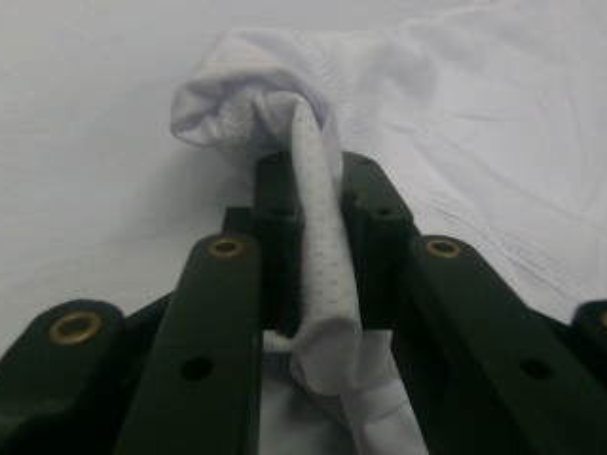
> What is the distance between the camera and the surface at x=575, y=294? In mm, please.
107 mm
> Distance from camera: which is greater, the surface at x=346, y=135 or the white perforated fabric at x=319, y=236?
the surface at x=346, y=135
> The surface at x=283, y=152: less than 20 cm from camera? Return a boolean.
true
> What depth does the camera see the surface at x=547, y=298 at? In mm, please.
105 mm
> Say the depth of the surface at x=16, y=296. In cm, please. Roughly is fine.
9 cm
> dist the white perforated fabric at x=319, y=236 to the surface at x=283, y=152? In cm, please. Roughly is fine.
3 cm
